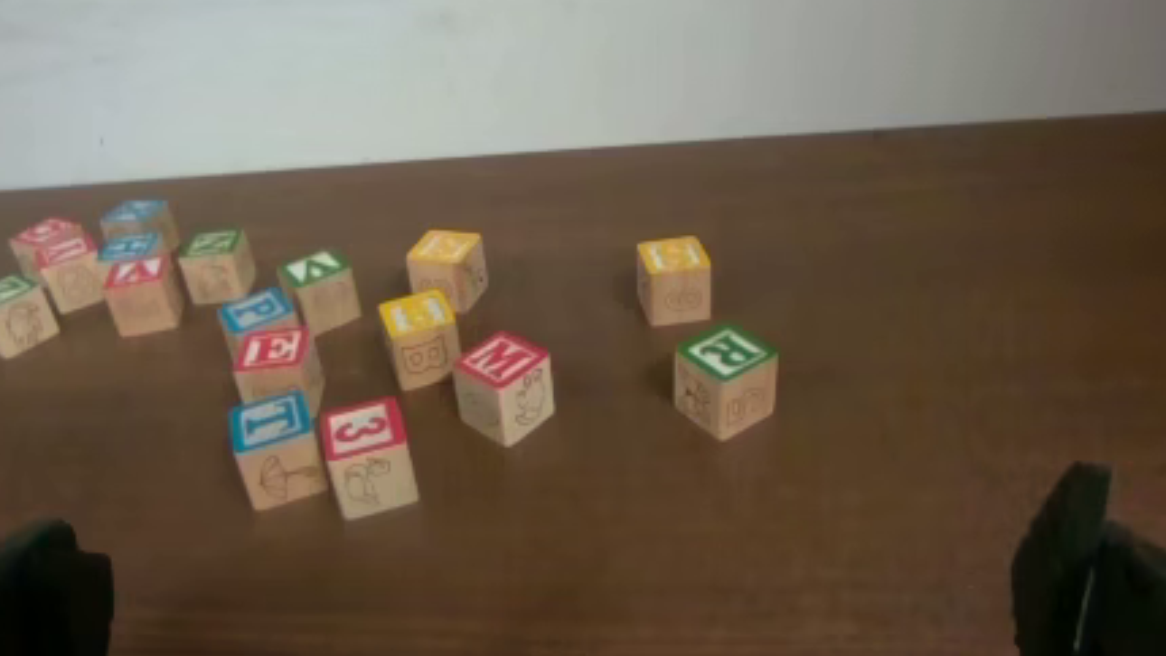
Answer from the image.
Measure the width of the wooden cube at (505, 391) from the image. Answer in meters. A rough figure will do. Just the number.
0.05
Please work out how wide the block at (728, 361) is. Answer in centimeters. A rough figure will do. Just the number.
5
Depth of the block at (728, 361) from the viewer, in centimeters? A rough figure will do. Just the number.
35
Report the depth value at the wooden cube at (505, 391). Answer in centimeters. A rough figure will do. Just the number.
35
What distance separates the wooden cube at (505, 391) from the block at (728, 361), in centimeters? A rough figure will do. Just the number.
9
